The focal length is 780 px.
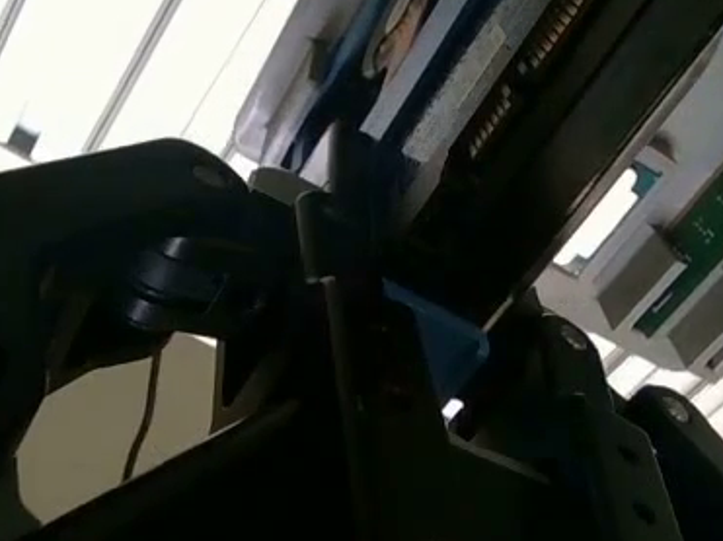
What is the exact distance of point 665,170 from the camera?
265 millimetres

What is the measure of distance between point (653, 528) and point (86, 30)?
234 mm

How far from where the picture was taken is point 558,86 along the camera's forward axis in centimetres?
11.1

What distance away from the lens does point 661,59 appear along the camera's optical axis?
0.105 m

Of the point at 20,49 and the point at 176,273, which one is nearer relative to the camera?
the point at 176,273

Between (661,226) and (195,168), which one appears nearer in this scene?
(195,168)

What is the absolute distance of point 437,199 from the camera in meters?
0.120

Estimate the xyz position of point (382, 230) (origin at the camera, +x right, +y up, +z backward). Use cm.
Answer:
(0.4, 0.7, -12.6)

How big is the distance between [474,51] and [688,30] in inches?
1.38

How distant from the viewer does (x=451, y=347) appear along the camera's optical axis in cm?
12.1

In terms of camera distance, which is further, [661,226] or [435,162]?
[661,226]

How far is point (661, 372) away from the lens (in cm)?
32.0

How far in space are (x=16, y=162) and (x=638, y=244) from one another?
0.227m

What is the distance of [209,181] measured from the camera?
10.8 centimetres

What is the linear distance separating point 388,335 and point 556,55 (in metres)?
0.049

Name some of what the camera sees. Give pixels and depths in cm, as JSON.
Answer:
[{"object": "disk", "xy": [538, 28], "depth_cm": 11.1}]

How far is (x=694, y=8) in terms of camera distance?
0.336ft

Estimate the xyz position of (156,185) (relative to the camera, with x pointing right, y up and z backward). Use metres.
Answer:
(-0.027, 0.011, -0.103)
